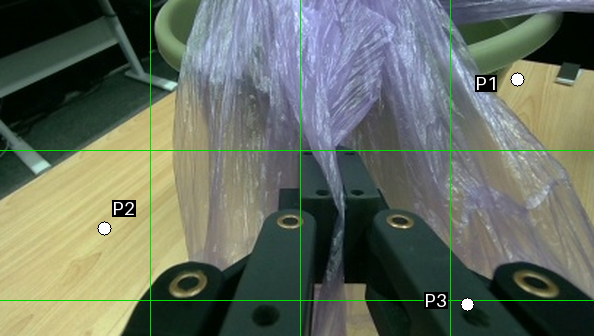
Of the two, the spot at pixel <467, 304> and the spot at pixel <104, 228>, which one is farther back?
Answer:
the spot at pixel <104, 228>
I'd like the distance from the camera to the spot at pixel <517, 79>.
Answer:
43.7 centimetres
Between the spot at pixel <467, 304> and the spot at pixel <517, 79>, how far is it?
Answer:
50.0 centimetres
